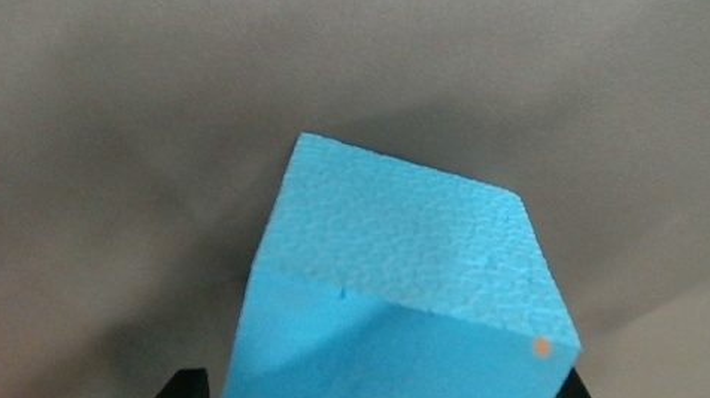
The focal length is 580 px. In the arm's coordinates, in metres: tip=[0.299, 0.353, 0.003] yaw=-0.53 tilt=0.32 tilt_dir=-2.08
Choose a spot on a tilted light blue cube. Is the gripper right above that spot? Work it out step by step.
Tilted light blue cube: at (385, 386)
Where the gripper would land: (379, 352)
Error right in the image: about 0.005 m
Error up in the image: about 0.046 m (as if seen from straight overhead; perspective puts the point's pixel below the landing spot)
Image right, in the arm's axes = (cos(yaw), sin(yaw)) = (cos(-0.53), sin(-0.53)) = (0.863, -0.506)
Image up, in the arm's axes = (-sin(yaw), cos(yaw)) = (0.506, 0.863)
Move = error right * image right + error up * image up = 0.005 * (0.863, -0.506) + 0.046 * (0.506, 0.863) = (0.028, 0.037) m
Goal = tip + move = (0.299, 0.353) + (0.028, 0.037) = (0.327, 0.390) m
Length of the move = sqrt(0.028^2 + 0.037^2) = 0.046 m
Lined up (within 0.02 m)? 0.046 >= 0.02, so no
